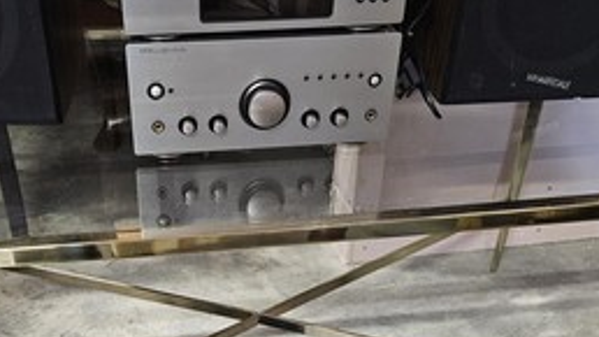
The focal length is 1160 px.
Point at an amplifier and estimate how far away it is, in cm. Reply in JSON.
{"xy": [261, 91], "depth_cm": 102.7}
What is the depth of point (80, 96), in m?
1.084
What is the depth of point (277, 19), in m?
1.017
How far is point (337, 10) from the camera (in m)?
1.021
